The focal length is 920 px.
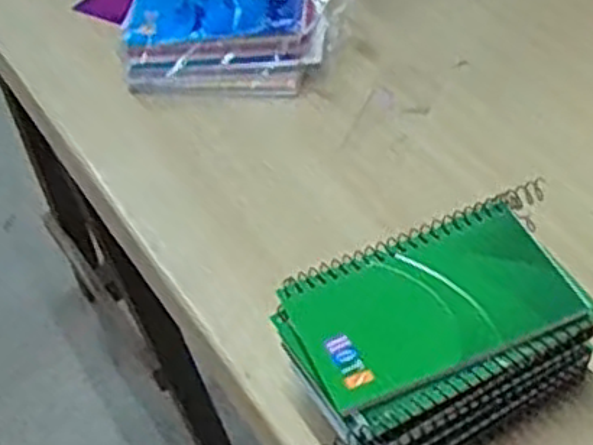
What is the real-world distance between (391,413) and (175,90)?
0.390m

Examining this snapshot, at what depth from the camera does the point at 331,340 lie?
427mm

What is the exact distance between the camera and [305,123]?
27.00 inches

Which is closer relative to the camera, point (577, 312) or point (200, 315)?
point (577, 312)

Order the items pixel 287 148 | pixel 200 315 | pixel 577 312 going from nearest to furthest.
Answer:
pixel 577 312 → pixel 200 315 → pixel 287 148

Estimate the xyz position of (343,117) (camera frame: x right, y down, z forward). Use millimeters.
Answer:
(35, -78, 681)

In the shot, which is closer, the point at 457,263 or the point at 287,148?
the point at 457,263

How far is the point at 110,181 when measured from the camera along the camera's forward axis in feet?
2.209

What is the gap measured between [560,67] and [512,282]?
0.325 metres

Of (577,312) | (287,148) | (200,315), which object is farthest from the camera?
(287,148)

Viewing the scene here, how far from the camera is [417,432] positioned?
0.420 m

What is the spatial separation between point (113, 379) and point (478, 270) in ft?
4.675

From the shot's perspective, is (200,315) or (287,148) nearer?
(200,315)

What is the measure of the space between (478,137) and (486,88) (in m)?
0.058

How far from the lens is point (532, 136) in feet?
2.148

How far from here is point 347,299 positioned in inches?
17.68

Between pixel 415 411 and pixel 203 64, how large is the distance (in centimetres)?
38.9

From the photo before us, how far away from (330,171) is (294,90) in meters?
0.090

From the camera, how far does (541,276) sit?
1.438 feet

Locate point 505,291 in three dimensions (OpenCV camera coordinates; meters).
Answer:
(0.102, 0.033, 0.438)

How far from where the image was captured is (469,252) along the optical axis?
46.1cm

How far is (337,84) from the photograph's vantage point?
2.296 ft

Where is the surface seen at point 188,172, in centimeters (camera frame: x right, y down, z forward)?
(-7.7, -3.6, 67.3)
